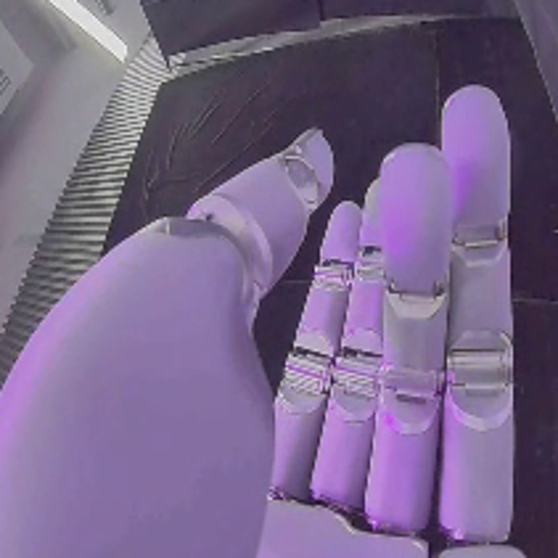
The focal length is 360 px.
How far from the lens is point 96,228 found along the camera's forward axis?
112.9 cm

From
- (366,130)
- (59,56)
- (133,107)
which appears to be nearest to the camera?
(366,130)

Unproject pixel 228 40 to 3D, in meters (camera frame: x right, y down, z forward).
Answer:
(-0.197, -0.803, 1.377)

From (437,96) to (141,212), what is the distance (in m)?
0.964

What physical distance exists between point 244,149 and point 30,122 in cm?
124.9

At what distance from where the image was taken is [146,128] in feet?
4.319

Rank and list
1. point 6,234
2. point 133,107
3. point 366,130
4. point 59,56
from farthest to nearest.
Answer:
point 59,56
point 133,107
point 6,234
point 366,130

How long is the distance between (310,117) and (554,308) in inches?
30.93

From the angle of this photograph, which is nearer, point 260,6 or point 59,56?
point 260,6

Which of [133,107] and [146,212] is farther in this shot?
[133,107]

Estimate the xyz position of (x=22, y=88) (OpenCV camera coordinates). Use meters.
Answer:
(-1.339, -0.831, 1.497)

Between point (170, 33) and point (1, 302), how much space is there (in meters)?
1.132

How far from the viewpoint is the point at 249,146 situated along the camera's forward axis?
1.084 metres

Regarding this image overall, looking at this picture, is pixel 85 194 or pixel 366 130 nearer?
pixel 366 130

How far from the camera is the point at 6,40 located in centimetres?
137.3

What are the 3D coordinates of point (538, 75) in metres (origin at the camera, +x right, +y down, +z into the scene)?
(0.817, -0.505, 0.905)

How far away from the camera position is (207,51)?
1.452 meters

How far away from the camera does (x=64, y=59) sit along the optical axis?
68.70 inches

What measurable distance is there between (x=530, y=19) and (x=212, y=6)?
3.996 ft

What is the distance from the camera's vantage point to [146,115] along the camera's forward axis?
138.0cm

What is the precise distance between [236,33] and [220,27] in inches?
2.66

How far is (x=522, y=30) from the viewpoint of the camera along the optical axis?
3.274 feet

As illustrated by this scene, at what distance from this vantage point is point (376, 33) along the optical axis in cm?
118.6
